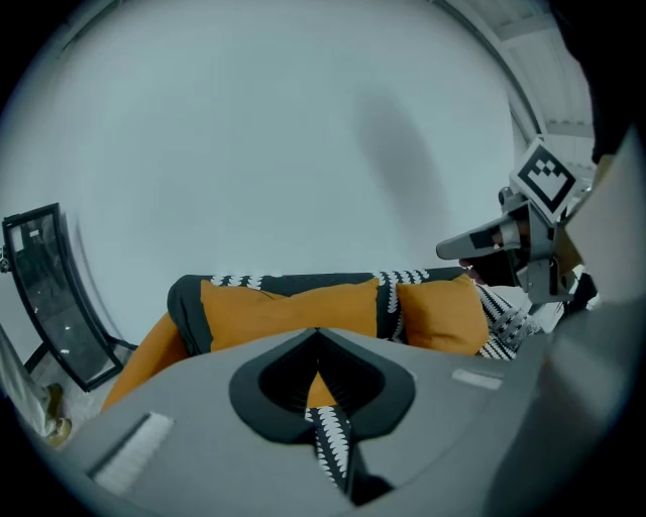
Input: Looking at this photo, what's the depth of the surface at (304, 226), in cm?
Output: Looks like 50.6cm.
Input: What's the length of the vector from the surface at (214, 287) to the surface at (344, 231), in cm?
Output: I'd say 45.7cm.
Input: What's the camera depth reading for the surface at (344, 231), in cm?
Output: It's about 54.1cm away.
